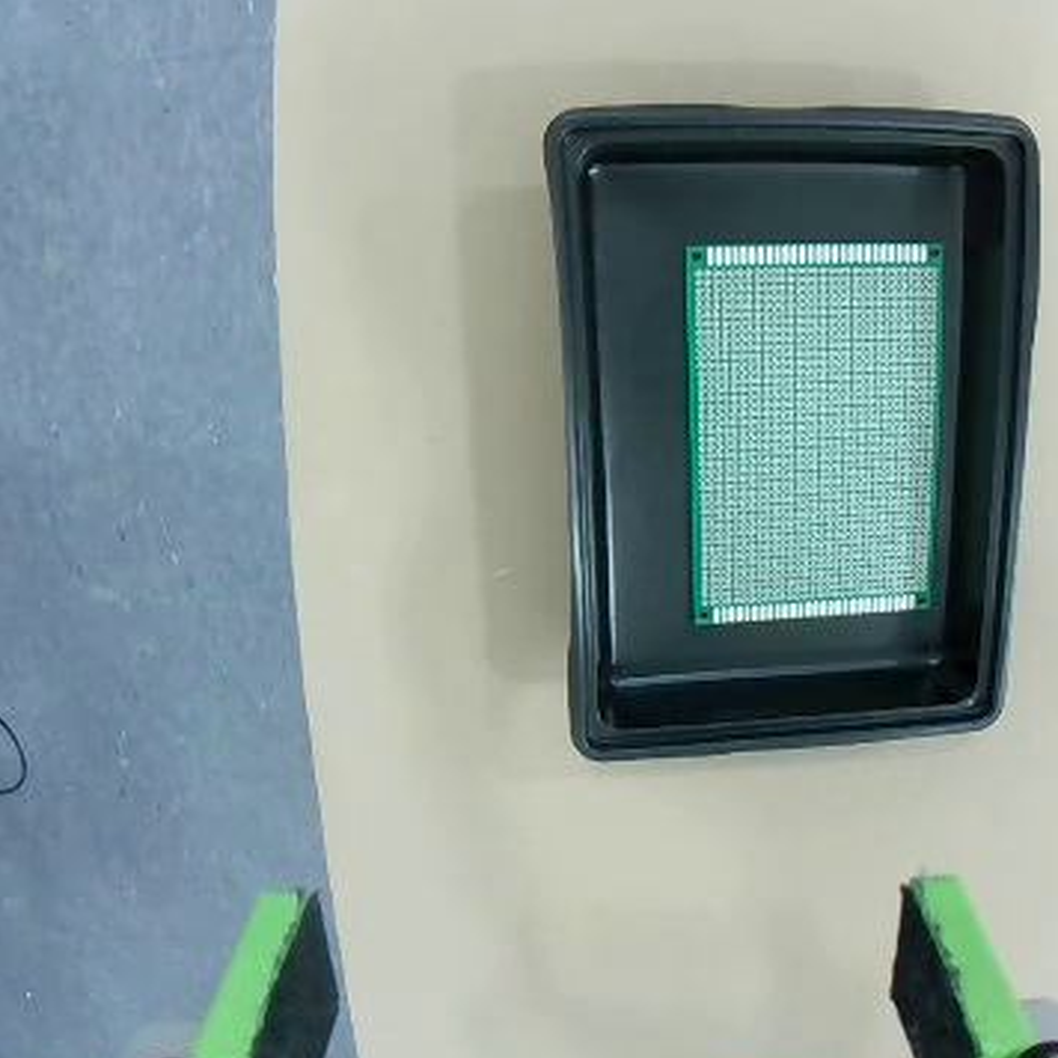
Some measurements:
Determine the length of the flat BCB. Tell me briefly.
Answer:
It measures roughly 11.8 cm.
